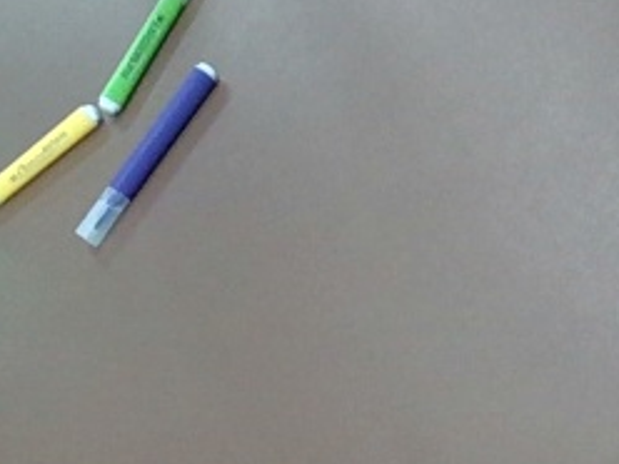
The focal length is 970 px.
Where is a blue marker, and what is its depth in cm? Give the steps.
Pixel: (200, 83)
Edges: (84, 240), (211, 67)
Size in pixels = √((211 - 84)² + (240 - 67)²) = 215 px
Real size ≈ 13.2 cm
Distance = focal length × real size / size in pixels = 970 × 13.2 / 215 = 59.6 cm
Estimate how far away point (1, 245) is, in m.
0.652
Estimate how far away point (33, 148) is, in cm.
66.4
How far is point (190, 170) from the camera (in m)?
0.572
